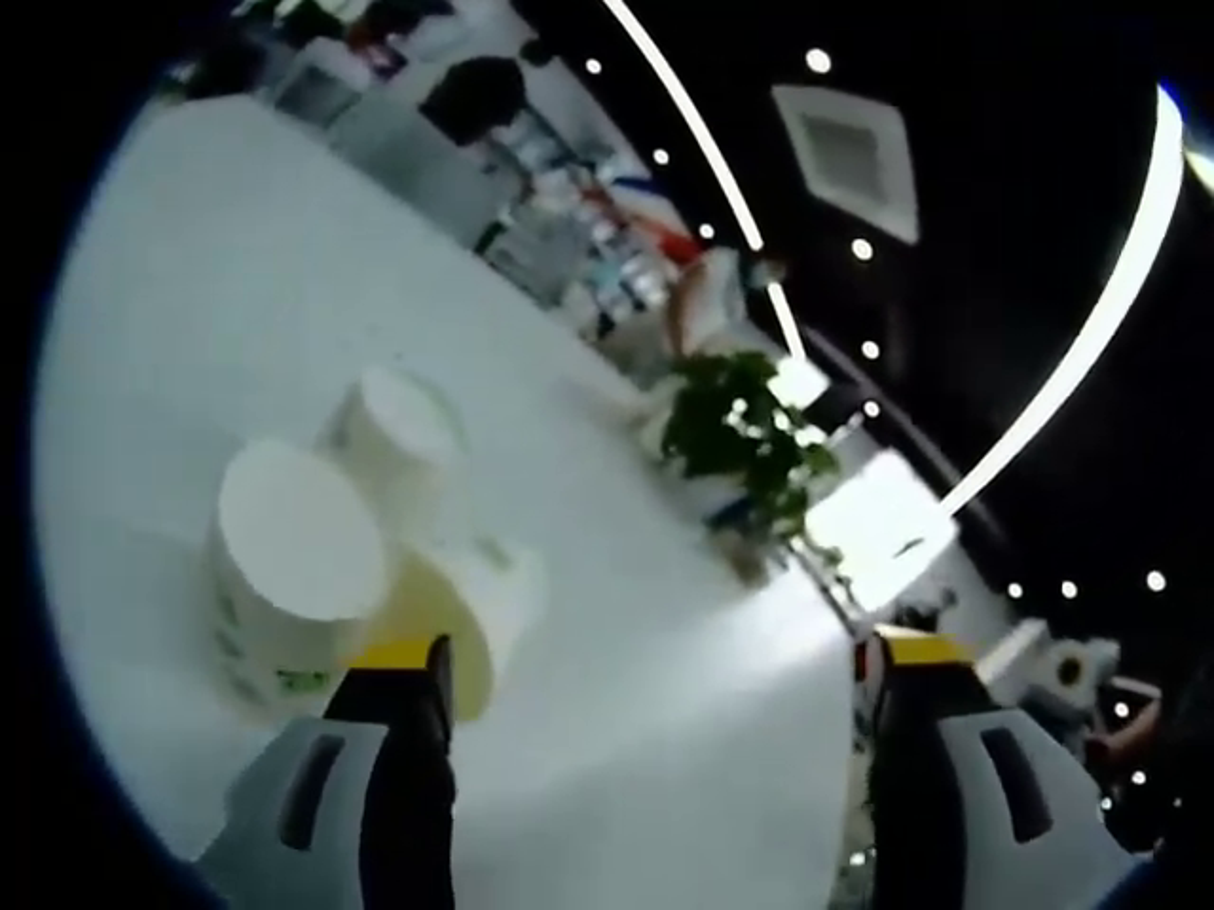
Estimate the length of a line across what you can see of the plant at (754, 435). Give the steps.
Real size ≈ 29.1 cm
Edges: (682, 386), (813, 476)
Size in the image = √((813 − 682)² + (476 − 386)²) = 159 px
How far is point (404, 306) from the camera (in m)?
0.36
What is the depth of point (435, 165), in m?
0.59
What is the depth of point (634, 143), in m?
3.90
